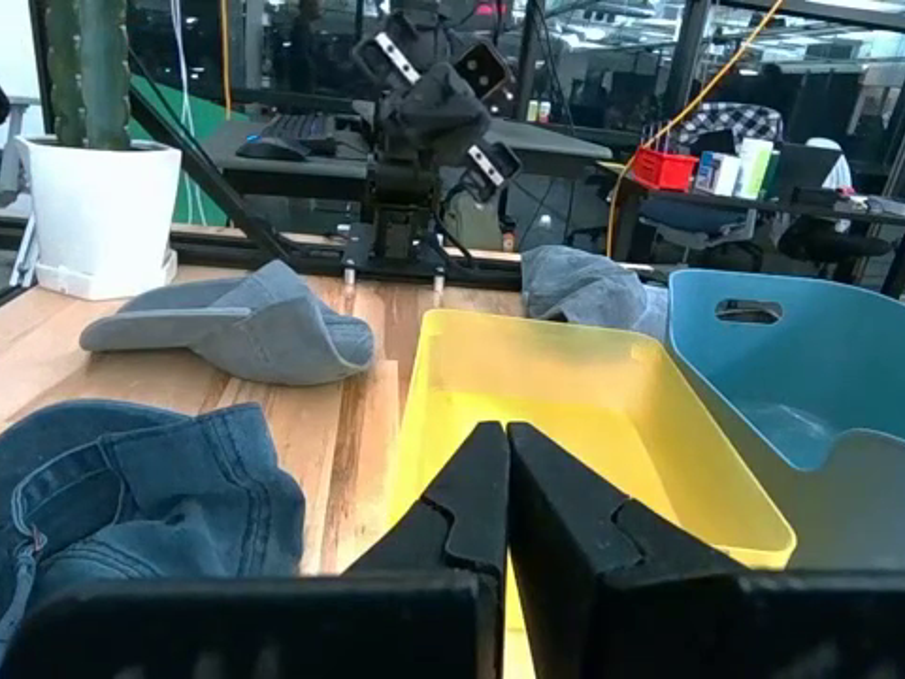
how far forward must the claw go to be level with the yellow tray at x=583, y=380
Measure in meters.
About 0.359 m
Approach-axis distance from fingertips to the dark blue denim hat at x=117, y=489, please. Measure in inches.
About 6.5 in
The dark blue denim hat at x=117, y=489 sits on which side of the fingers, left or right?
Left
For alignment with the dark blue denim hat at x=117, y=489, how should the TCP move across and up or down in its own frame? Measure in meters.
0.180 m to the left, 0.123 m down
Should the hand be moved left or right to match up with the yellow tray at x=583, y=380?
Right
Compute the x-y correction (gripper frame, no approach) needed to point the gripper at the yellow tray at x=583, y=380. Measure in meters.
0.095 m to the right, 0.150 m down
